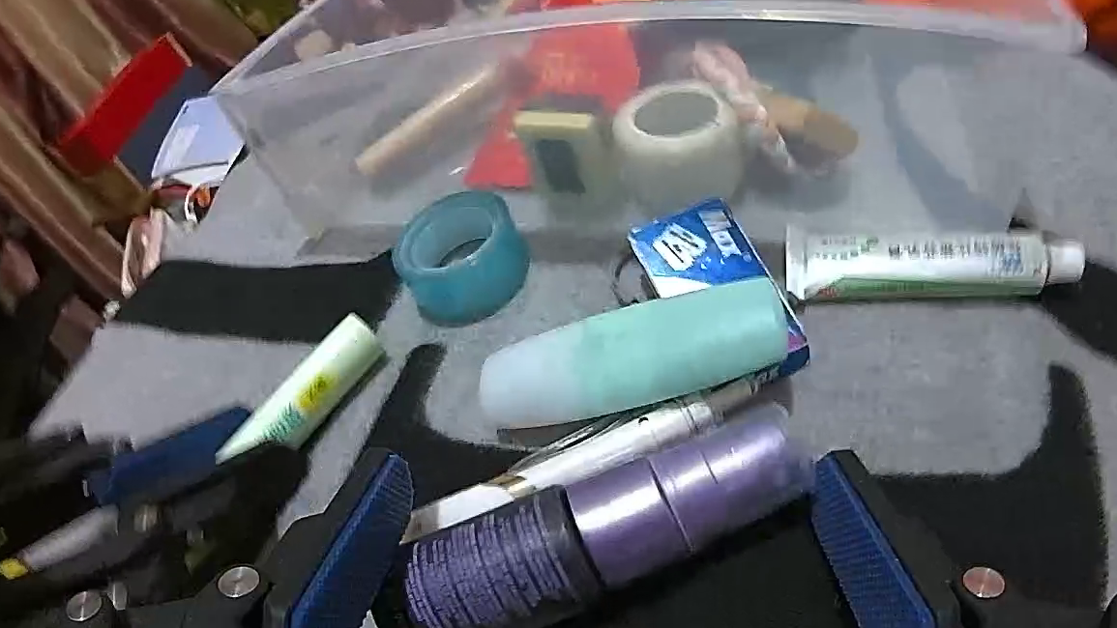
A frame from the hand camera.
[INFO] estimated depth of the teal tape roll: 16cm
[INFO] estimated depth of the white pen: 13cm
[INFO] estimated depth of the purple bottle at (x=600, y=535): 10cm
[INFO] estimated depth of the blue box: 15cm
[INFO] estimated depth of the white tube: 13cm
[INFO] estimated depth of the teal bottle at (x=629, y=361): 13cm
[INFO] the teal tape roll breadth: 4cm
